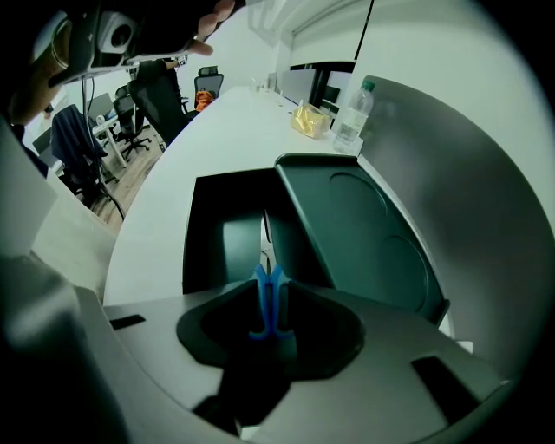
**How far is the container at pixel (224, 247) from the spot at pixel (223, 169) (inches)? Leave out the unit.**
6.8

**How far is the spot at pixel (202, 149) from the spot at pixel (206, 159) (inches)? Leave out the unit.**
2.2

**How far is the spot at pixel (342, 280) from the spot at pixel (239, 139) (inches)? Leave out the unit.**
15.8

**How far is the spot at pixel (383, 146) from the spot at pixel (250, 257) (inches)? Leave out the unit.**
16.8

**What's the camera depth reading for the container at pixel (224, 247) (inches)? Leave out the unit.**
6.2

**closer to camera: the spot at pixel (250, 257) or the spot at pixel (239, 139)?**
spot at pixel (250, 257)

